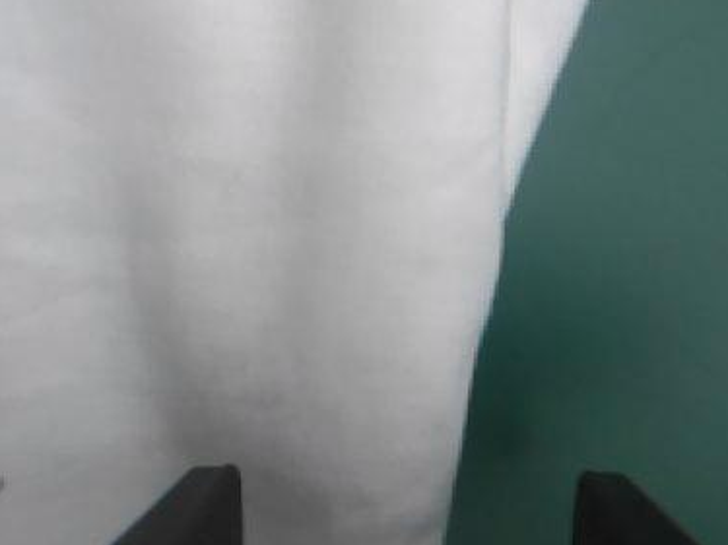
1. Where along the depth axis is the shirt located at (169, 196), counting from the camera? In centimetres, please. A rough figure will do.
Looks like 12cm.
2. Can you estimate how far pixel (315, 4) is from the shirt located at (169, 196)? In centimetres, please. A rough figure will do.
Roughly 3cm.
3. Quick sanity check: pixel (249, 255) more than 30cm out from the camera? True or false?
false
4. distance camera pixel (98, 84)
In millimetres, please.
I'd estimate 124mm.
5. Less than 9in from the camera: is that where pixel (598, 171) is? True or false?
true
